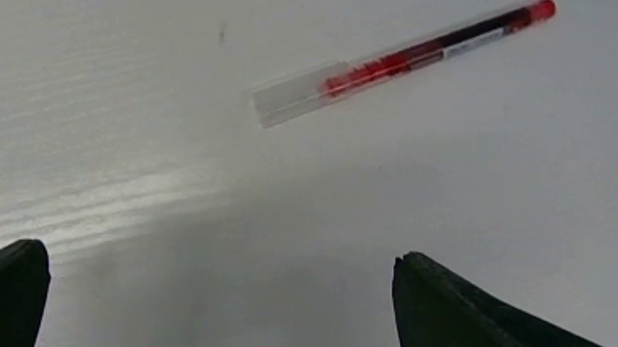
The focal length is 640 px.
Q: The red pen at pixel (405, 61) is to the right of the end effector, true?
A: yep
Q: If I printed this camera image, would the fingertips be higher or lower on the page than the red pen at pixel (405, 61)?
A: lower
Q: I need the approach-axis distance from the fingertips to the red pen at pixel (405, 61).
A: 13.3 centimeters
